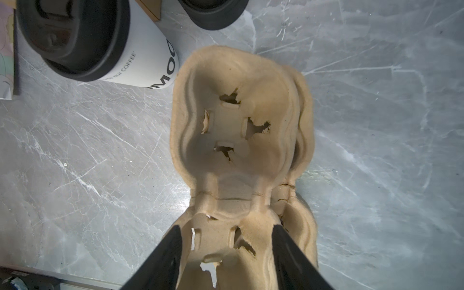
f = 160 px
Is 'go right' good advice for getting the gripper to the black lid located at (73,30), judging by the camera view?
no
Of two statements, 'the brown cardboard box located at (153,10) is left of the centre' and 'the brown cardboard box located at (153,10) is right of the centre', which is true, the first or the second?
the first
